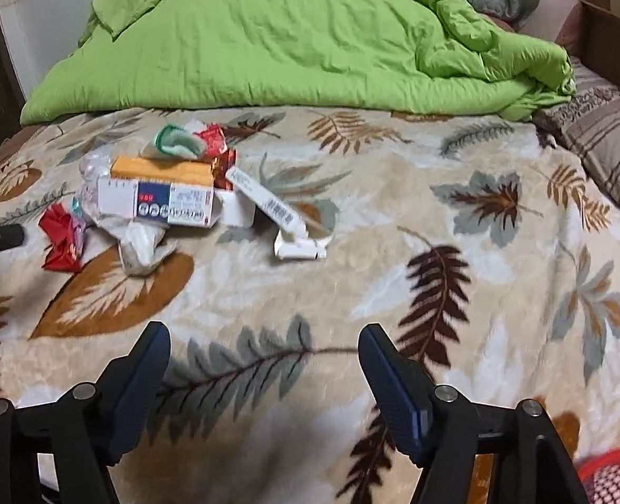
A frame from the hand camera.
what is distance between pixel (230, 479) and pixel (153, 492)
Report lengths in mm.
52 millimeters.

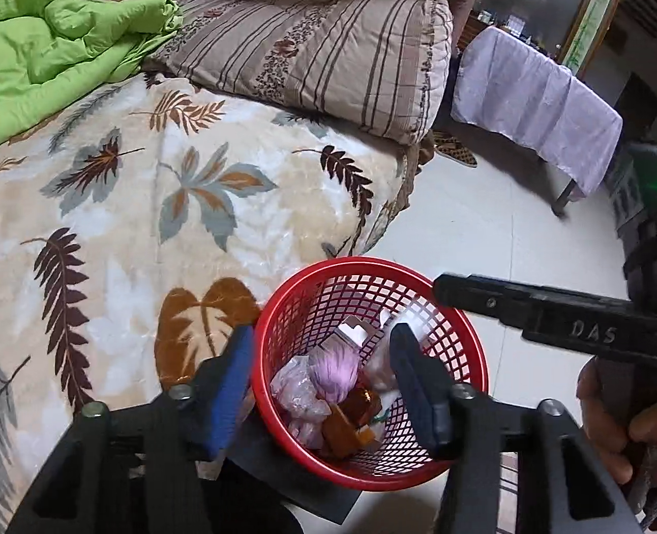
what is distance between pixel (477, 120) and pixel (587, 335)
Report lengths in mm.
1801 millimeters.

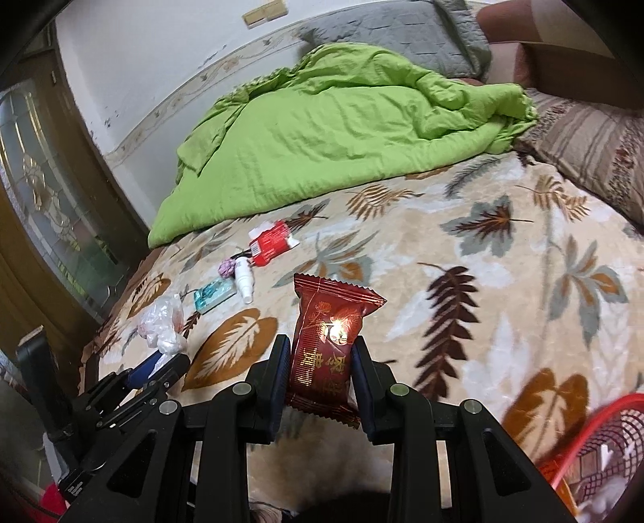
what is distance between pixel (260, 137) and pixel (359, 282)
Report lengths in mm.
551 millimeters.

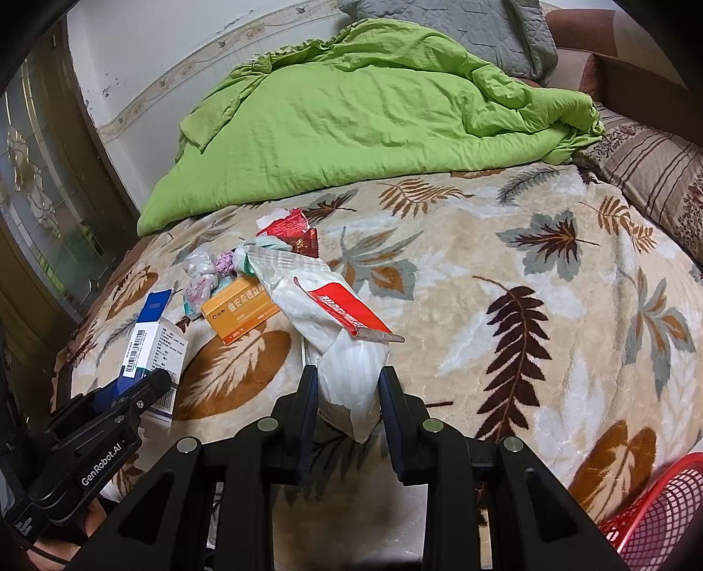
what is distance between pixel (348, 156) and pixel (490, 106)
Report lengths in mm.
355 millimeters.

